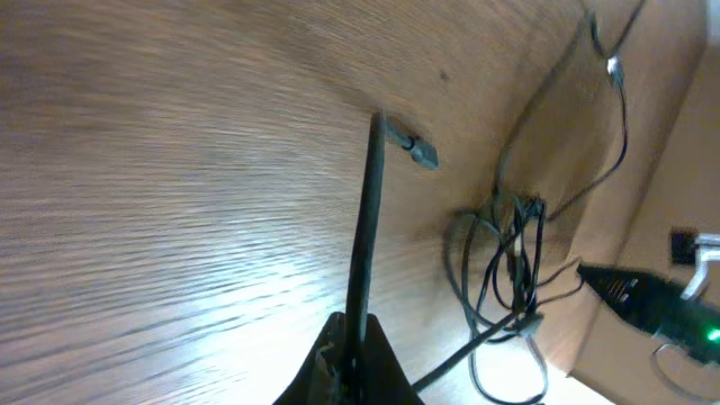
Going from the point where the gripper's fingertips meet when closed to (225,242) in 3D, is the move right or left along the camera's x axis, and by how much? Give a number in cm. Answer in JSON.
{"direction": "left", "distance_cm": 4.7}

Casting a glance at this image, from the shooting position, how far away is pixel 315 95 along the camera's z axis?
135 millimetres

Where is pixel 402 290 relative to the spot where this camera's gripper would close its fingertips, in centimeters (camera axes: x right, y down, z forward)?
(2.6, 1.9, 12.5)

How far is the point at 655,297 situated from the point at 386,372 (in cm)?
47.7

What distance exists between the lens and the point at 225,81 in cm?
11.1

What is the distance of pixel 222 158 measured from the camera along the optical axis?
0.387 ft

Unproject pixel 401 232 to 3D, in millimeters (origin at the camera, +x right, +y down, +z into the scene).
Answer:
(22, 16, 200)

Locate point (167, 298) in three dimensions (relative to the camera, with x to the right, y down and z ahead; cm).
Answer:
(-6.4, 3.1, 12.0)

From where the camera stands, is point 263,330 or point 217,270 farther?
point 263,330

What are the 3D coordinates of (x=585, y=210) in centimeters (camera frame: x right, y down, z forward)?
(29.1, 1.0, 46.9)

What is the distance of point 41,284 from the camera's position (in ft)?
0.311

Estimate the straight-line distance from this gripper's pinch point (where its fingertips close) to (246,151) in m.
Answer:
0.069

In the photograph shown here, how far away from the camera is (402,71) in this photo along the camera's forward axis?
0.530ft

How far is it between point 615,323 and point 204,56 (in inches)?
41.49

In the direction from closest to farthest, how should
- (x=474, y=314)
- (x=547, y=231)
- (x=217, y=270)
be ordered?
(x=217, y=270) → (x=474, y=314) → (x=547, y=231)

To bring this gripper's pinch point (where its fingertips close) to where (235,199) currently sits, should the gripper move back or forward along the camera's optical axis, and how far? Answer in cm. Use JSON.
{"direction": "forward", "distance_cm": 3.1}

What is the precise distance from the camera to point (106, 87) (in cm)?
9.1

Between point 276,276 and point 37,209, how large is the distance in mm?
80

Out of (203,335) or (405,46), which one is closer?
(203,335)

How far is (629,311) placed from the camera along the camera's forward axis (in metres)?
0.414

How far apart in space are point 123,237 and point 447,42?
158 mm

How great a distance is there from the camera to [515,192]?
29.3 cm

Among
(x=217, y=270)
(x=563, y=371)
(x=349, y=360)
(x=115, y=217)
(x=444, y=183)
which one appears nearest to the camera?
(x=349, y=360)

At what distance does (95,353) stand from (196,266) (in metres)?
0.037

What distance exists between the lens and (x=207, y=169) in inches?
4.56

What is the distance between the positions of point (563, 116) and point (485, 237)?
13.2cm

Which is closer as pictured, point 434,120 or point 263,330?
point 263,330
